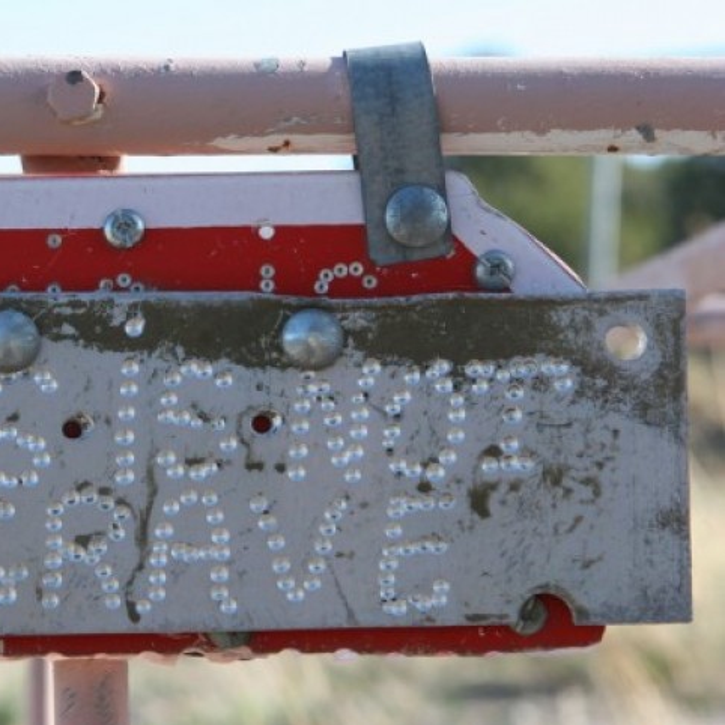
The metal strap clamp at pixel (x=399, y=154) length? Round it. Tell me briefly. Around 7cm long.
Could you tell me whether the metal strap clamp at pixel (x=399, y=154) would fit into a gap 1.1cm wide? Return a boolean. false
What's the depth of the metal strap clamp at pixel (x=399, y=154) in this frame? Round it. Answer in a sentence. It's roughly 83cm from the lens.
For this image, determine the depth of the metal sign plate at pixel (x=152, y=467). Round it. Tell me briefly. 80cm.
